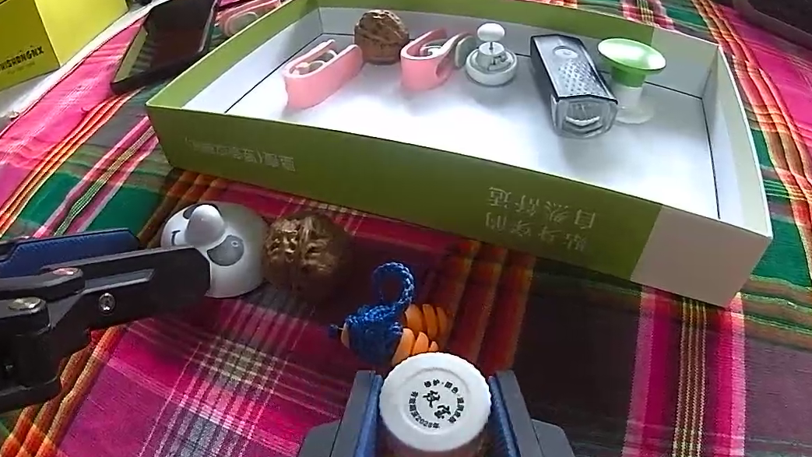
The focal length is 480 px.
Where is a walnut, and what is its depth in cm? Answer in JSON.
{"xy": [305, 247], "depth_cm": 13.7}
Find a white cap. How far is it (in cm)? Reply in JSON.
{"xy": [434, 398], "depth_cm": 10.9}
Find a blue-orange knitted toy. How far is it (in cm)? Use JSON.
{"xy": [383, 335], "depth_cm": 12.4}
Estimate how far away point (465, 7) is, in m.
0.236
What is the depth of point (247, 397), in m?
0.130
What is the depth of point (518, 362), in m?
0.134
